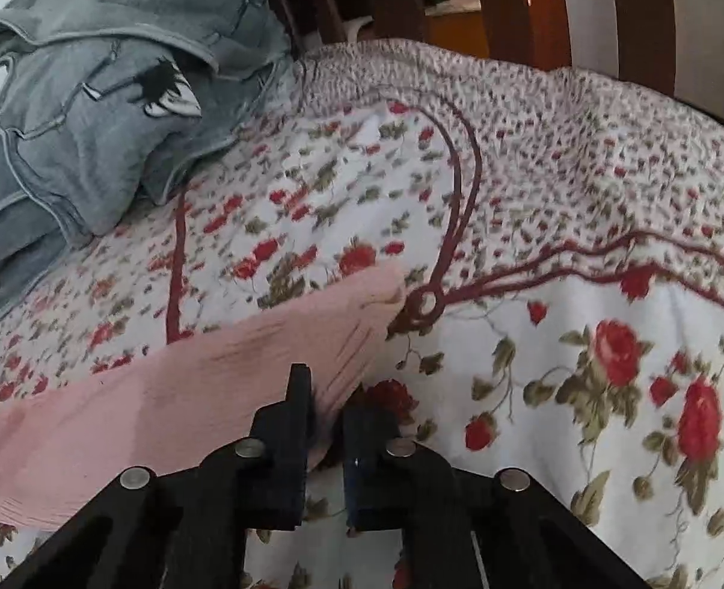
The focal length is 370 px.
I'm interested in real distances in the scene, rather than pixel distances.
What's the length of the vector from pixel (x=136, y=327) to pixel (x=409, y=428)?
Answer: 17.3 centimetres
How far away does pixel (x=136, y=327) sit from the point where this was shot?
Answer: 19.0 centimetres
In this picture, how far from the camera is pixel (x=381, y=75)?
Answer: 30.1 centimetres
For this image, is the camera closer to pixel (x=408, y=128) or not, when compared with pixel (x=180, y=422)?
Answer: No
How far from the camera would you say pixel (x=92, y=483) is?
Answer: 10.5 centimetres
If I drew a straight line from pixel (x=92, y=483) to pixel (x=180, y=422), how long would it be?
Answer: 5.2 centimetres
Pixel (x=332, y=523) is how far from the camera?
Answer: 8.5 centimetres
